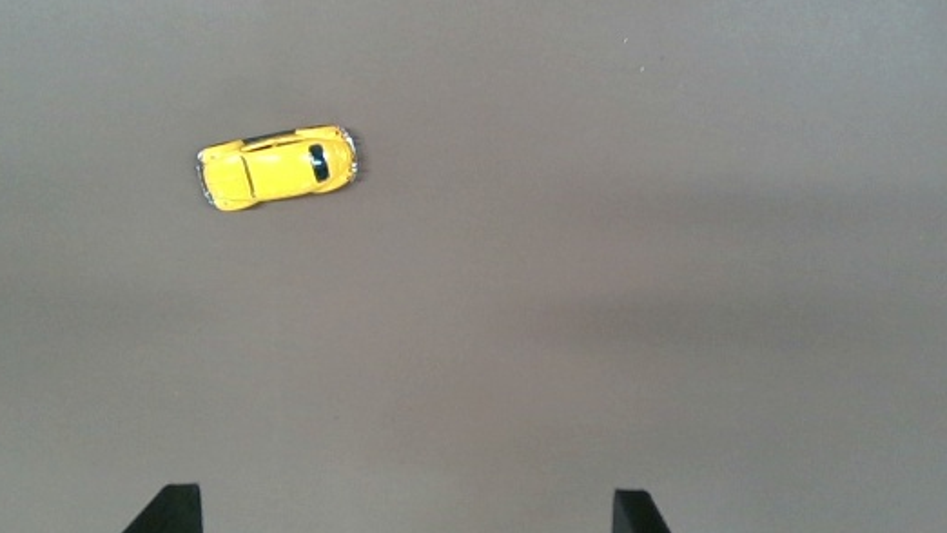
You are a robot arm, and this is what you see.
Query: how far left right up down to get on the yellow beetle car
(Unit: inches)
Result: left 5 inches / up 3 inches
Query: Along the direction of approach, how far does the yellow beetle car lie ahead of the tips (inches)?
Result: 13 inches
